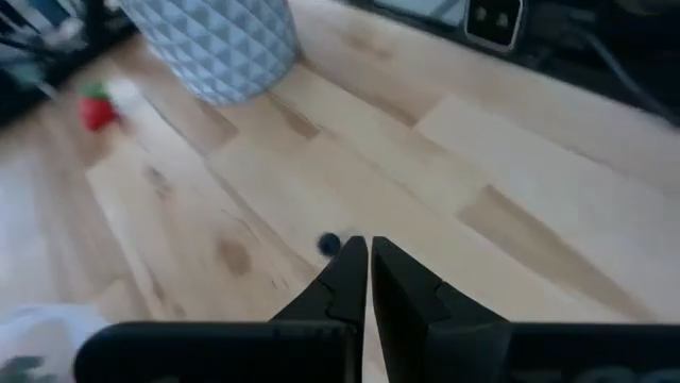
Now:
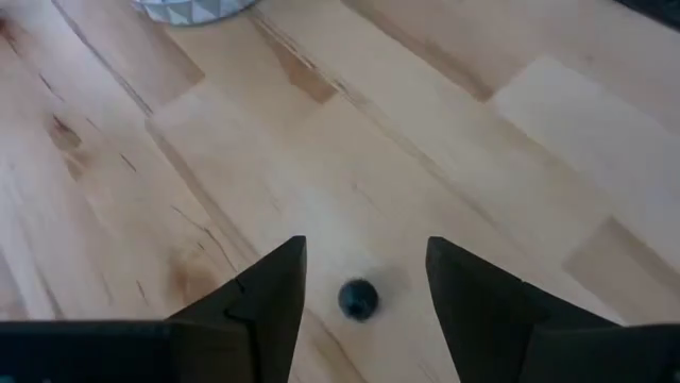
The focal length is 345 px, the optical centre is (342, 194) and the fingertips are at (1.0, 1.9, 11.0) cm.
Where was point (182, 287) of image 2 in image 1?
[225, 255]
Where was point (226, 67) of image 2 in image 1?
[253, 125]
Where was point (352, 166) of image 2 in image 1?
[328, 173]
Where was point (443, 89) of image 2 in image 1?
[386, 123]
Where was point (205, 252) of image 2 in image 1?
[240, 233]
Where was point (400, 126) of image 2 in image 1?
[358, 147]
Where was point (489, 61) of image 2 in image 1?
[415, 103]
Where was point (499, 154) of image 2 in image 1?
[420, 156]
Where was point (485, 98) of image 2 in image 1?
[412, 125]
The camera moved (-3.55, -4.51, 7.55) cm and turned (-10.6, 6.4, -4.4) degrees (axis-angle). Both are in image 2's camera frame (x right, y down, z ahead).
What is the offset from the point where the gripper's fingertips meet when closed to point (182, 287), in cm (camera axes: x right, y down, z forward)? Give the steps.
In image 1: (225, 255)
Lens distortion: small
Without the rotation = (225, 255) rotated by (10.6, -6.4, 4.4) degrees = (180, 181)
Parallax in y = 181 - 287 = -106 px
Pixels from centre = 181 - 194 = -13 px
Depth = (focal length * move down - pixels from centre * move ahead) / parallax = (345 * (-4.51) - (-13) * 7.55) / (-106) = (-1555.95 - (-98.15)) / (-106) = -1457.8 / (-106) = 13.8 cm
Right of the camera = (x - centre x) * depth / focal length = (182 - 342) * 13.8 / 345 = -6.4 cm
Down from the camera = (y - centre y) * depth / focal length = (287 - 194) * 13.8 / 345 = 3.7 cm
Offset = (right, down, depth) - fingertips = (-6.4, 3.7, 13.8) - (1.0, 1.9, 11.0) = (-7.4, 1.8, 2.8) cm
Between the fingers? no
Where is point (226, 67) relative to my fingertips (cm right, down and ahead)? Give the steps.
In image 1: (253, 125)
Lens distortion: small
Without the rotation = (253, 125) rotated by (10.6, -6.4, 4.4) degrees = (212, 42)
Parallax in y = 42 - 67 = -25 px
Pixels from centre = 42 - 194 = -152 px
Depth = (focal length * move down - pixels from centre * move ahead) / parallax = (345 * (-4.51) - (-152) * 7.55) / (-25) = (-1555.95 - (-1147.6)) / (-25) = -408.35 / (-25) = 16.3 cm
Right of the camera = (x - centre x) * depth / focal length = (226 - 342) * 16.3 / 345 = -5.5 cm
Down from the camera = (y - centre y) * depth / focal length = (67 - 194) * 16.3 / 345 = -6.0 cm
Offset = (right, down, depth) - fingertips = (-5.5, -6.0, 16.3) - (1.0, 1.9, 11.0) = (-6.5, -7.9, 5.3) cm
Between the fingers? no
